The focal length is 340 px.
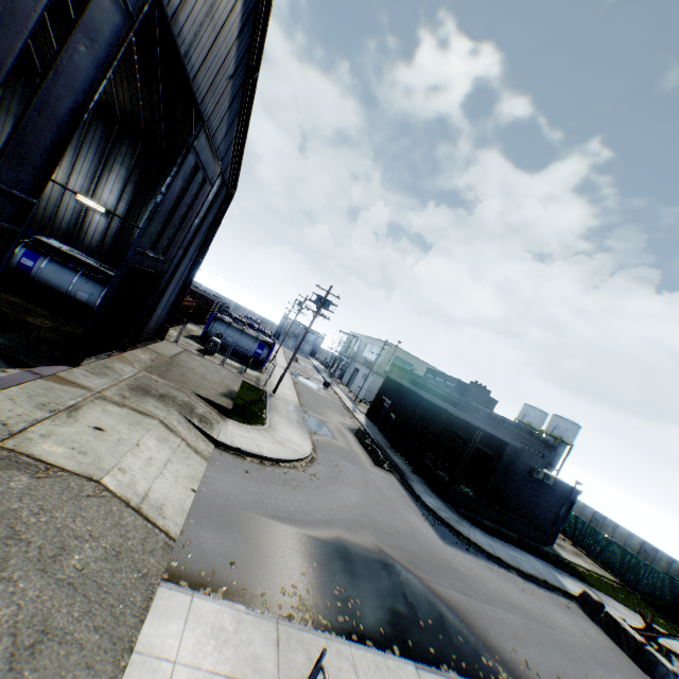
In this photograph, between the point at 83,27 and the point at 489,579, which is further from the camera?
the point at 489,579

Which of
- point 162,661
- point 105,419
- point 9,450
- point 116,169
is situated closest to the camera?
point 162,661

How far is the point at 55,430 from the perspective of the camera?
884cm

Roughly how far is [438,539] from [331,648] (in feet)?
36.6

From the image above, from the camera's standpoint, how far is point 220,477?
12047 mm

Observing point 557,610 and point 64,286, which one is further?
point 64,286

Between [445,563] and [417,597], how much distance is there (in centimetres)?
409

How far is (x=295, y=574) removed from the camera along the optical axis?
9.37 meters

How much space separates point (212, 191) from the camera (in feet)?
60.1

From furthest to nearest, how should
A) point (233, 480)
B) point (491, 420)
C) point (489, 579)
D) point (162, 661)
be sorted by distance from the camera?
point (491, 420)
point (489, 579)
point (233, 480)
point (162, 661)

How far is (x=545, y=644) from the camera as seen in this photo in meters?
12.6

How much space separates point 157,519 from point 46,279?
657 inches

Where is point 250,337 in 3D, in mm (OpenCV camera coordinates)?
(-8986, -161, 34438)

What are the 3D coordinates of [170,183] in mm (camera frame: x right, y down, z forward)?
(-6406, -5924, 12852)

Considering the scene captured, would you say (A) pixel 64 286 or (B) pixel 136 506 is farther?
(A) pixel 64 286

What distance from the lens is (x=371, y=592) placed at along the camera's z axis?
33.8 feet

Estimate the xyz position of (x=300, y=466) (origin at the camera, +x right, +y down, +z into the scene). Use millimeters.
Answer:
(-1905, 6238, 16703)

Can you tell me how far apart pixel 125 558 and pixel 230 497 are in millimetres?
4652

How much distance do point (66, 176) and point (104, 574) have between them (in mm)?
23130

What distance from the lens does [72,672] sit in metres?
4.74

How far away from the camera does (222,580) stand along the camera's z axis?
793 centimetres

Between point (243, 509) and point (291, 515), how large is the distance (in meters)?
1.95

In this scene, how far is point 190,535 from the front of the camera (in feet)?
28.8
